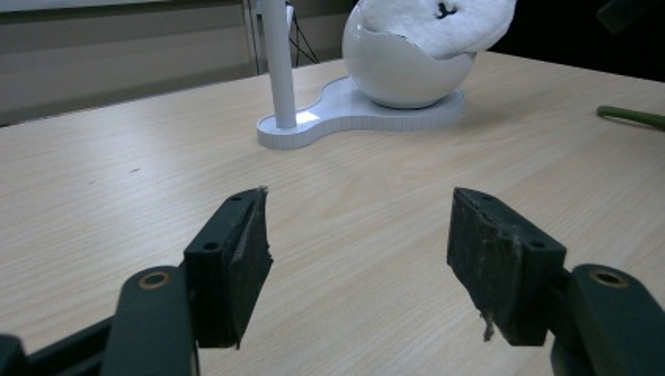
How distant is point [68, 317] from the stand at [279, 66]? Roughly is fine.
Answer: Just about 23 centimeters.
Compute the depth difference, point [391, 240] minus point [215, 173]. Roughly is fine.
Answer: That's about -7 centimeters.
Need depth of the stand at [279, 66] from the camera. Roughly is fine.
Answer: Around 29 centimeters.
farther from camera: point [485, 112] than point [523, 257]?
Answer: yes
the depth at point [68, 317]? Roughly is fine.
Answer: 16 centimeters, roughly.
